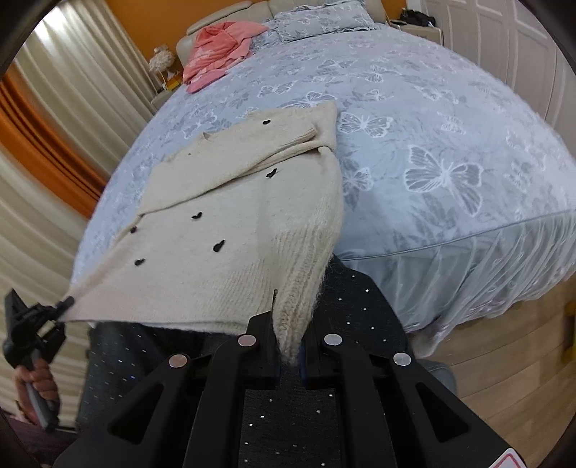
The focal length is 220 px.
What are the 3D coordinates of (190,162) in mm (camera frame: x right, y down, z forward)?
(-226, -181, 455)

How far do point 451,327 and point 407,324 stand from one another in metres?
0.11

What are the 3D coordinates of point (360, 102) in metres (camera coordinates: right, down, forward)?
(0.166, -0.325, 0.426)

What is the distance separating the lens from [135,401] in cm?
4.3

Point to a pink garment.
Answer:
(215, 50)

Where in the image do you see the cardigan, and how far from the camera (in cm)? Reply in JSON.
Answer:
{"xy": [230, 215], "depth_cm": 29.1}

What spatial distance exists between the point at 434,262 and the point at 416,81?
1.727ft

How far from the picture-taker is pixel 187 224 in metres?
0.32

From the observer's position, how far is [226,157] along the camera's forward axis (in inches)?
15.58

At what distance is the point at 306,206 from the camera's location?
22.0cm

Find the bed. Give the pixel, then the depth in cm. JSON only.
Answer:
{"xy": [449, 119], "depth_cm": 32.5}

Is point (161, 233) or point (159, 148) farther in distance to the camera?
point (159, 148)

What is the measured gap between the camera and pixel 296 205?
230 mm

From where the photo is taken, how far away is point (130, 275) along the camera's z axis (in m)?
0.28

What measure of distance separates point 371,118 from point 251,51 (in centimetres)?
129.0

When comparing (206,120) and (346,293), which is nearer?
(346,293)

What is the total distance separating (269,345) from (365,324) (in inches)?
4.31

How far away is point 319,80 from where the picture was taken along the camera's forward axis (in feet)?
1.79

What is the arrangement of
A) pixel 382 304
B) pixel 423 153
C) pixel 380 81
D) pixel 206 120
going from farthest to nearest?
pixel 206 120
pixel 380 81
pixel 423 153
pixel 382 304

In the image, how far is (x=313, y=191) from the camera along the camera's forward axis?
0.23 metres
